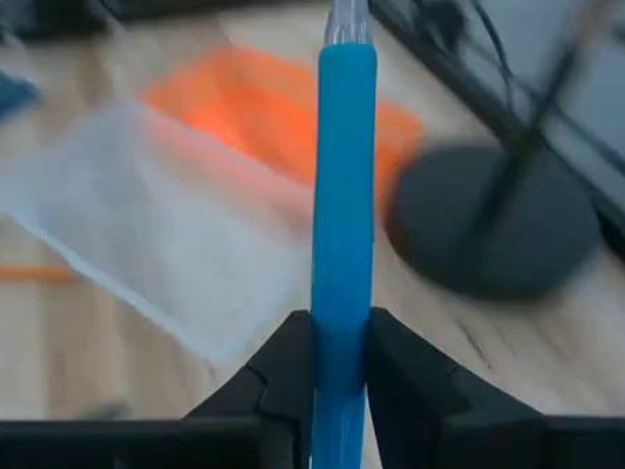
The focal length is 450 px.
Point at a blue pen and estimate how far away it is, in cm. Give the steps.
Pixel: (346, 75)
Edge pixels: (314, 247), (372, 249)
Apparent size = sqrt((372 - 314)^2 + (249 - 247)^2) = 58 px
Physical size: about 1.2 cm
Depth = focal length * physical size / apparent size = 450 * 1.2 / 58 = 9.3 cm
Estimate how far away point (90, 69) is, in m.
0.466
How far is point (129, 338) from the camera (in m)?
0.279
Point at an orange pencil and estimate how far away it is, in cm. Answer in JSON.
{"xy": [51, 275], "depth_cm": 30.1}
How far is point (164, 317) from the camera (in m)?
0.286
